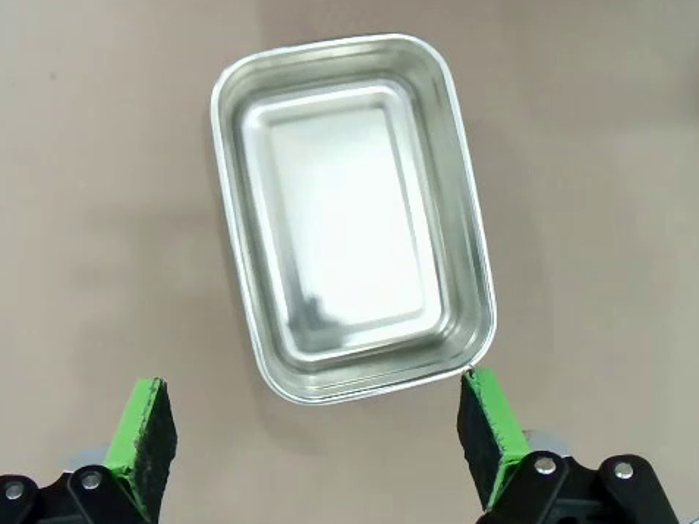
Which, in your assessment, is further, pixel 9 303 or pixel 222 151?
pixel 9 303

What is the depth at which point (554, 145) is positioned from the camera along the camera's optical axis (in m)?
0.331

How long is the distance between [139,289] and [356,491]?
18.6cm

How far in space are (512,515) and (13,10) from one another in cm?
39.4

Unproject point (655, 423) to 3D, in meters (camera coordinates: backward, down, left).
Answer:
(-0.348, 0.125, -0.234)

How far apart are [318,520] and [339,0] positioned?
33.6 cm

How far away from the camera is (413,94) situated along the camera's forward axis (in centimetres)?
31.1

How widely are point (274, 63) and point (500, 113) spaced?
148mm

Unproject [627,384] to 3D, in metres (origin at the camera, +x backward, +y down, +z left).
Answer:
(-0.343, 0.089, -0.202)

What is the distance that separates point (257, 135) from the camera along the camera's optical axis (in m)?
0.308

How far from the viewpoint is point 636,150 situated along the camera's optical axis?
0.339 m

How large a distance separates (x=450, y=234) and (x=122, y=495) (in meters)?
0.251

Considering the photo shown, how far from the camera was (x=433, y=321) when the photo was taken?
324mm

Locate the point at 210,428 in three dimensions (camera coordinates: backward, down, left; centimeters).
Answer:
(-31.0, 10.3, 8.5)

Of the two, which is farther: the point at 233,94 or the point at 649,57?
the point at 649,57

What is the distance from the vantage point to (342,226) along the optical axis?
31.6cm

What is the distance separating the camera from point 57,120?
0.962 feet

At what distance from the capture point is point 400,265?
12.65 inches

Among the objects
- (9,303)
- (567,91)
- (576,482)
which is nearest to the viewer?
(576,482)

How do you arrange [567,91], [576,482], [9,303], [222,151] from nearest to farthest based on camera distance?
[576,482], [222,151], [9,303], [567,91]

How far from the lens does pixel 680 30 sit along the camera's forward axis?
34.2cm

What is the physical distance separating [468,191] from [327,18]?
0.144 m
